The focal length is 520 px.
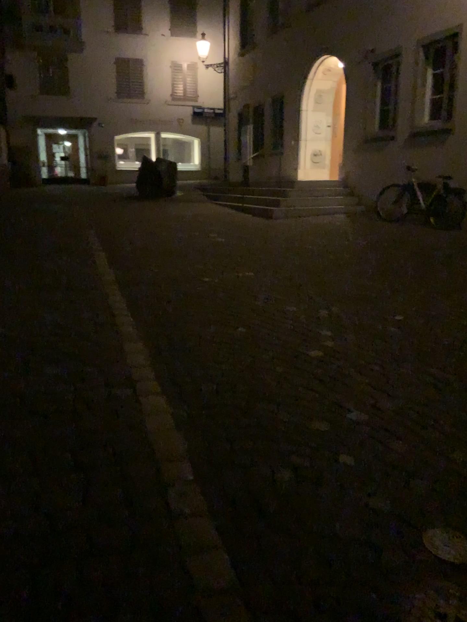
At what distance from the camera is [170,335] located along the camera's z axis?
3.86m

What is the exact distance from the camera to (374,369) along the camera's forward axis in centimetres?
329

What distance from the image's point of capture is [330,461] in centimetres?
232

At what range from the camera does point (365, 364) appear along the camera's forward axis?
336 centimetres

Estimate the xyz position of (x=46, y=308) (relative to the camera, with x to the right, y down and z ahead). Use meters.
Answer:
(-1.55, 0.04, 4.31)

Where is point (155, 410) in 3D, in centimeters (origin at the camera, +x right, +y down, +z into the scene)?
(-40, 56, 271)

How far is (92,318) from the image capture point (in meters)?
4.13

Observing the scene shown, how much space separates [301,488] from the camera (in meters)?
2.13

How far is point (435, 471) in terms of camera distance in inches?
88.3

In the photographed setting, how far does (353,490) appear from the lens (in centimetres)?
212

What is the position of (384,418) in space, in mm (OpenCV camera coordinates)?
(786, 590, 2686)

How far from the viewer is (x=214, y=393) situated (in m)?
2.95

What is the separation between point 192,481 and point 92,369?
127cm

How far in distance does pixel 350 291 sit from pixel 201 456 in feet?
9.92

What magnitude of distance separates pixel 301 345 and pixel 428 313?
1.39 m
